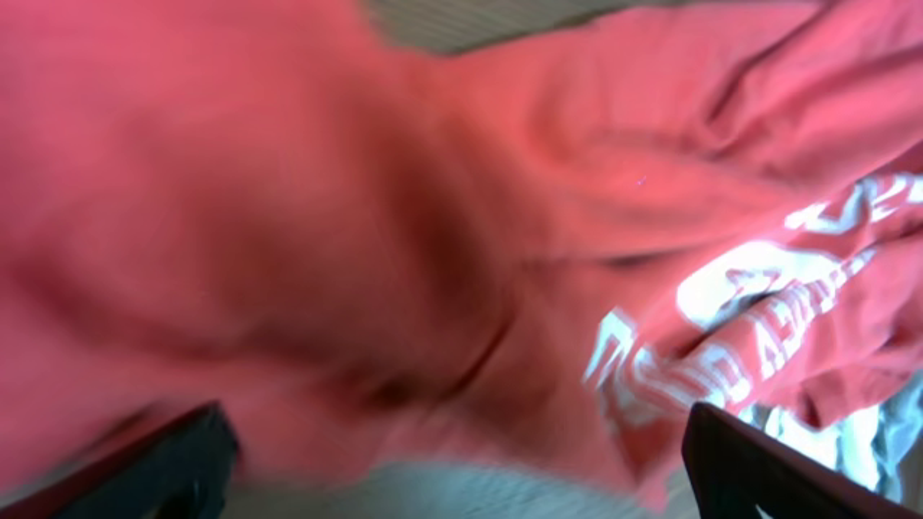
### my fingertips and the red fabric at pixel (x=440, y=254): how far apart, in meters? Round it.
~0.05 metres

